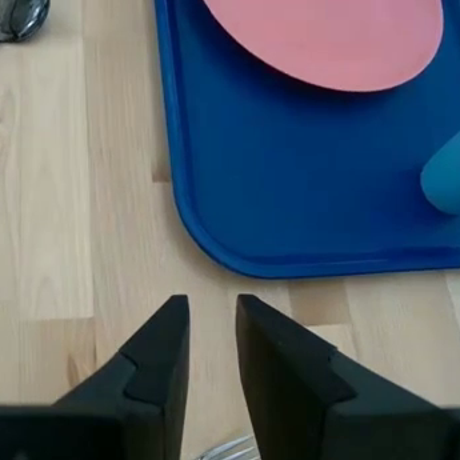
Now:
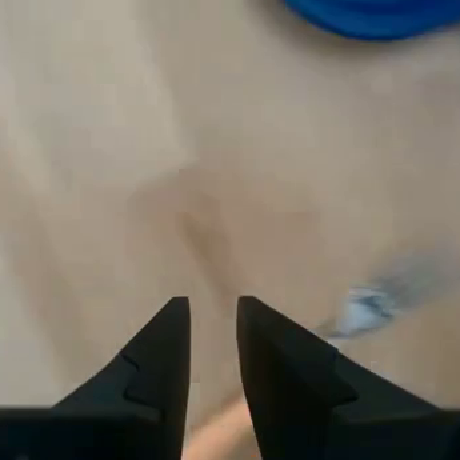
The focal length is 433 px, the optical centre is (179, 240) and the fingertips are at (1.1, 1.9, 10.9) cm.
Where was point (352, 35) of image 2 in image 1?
[230, 268]
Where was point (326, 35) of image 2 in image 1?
[213, 264]
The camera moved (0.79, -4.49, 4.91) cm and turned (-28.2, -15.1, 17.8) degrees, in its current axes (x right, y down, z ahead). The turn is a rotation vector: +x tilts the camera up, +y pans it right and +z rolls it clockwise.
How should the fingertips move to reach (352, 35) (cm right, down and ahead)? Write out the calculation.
Same point in image 1: (230, 268)
Lens distortion: small, but the parallax is too slight for a reliable depth
Depth ~ 20.0 cm
Right of the camera ~ 8.1 cm
Down from the camera ~ -9.6 cm
Offset = (right, down, depth) - fingertips = (8.1, -9.6, 20.0) - (1.1, 1.9, 10.9) = (7.0, -11.5, 9.1) cm
Between the fingers? no
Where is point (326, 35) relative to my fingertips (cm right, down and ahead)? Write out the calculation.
Same point in image 1: (213, 264)
Lens distortion: small, but the parallax is too slight for a reliable depth
Depth ~ 21.7 cm
Right of the camera = (x - centre x) * depth / focal length = (326 - 179) * 21.7 / 433 = 7.4 cm
Down from the camera = (y - centre y) * depth / focal length = (35 - 240) * 21.7 / 433 = -10.3 cm
Offset = (right, down, depth) - fingertips = (7.4, -10.3, 21.7) - (1.1, 1.9, 10.9) = (6.3, -12.2, 10.8) cm
Between the fingers? no
